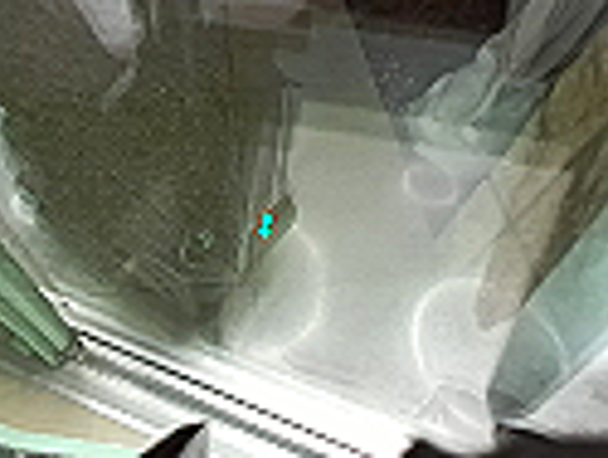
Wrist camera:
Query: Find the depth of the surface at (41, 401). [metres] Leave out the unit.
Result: 1.15
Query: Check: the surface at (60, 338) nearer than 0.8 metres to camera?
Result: No
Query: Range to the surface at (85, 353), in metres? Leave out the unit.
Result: 1.29
